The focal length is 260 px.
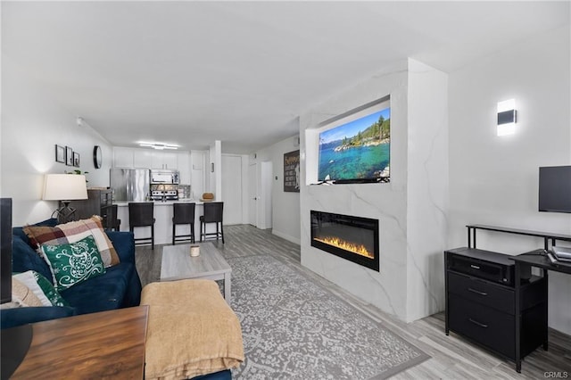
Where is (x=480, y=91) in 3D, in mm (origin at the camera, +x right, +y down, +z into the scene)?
(1825, -923, 2414)

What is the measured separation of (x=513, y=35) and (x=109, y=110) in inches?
184

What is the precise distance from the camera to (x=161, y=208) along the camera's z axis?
5660mm

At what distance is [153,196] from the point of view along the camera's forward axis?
6918mm

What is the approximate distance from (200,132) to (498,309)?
5139mm

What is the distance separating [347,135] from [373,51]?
112cm

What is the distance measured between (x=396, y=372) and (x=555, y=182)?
1.73 meters

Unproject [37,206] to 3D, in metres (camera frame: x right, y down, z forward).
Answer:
(-2.62, 0.17, 2.73)

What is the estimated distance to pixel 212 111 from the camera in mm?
3900

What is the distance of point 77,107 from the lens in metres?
3.55

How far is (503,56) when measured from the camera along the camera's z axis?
88.4 inches

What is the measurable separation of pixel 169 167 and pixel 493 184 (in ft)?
24.6

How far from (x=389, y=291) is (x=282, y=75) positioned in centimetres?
242

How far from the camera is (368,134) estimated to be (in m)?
2.89

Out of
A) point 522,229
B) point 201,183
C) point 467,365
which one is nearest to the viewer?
point 467,365

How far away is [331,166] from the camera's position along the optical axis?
3482 millimetres

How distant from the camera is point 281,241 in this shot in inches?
231

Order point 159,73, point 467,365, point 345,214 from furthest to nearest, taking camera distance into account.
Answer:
point 345,214 > point 159,73 > point 467,365

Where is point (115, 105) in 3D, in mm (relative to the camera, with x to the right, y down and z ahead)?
(-2339, -1160, 3549)

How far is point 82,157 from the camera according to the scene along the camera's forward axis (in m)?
4.27

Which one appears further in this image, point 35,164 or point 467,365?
point 35,164

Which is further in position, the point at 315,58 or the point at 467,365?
the point at 315,58

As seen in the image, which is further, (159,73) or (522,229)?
(159,73)
